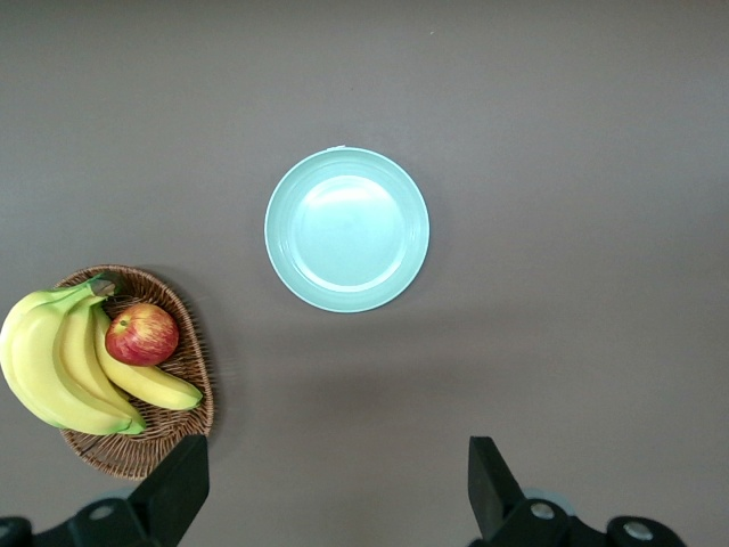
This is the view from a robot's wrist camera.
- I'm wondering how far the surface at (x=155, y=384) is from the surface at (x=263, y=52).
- 42.0 cm.
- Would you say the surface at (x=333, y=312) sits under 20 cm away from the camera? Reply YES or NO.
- NO.
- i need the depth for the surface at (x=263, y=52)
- 53.3 cm.
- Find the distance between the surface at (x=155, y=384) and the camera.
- 52.3 cm.
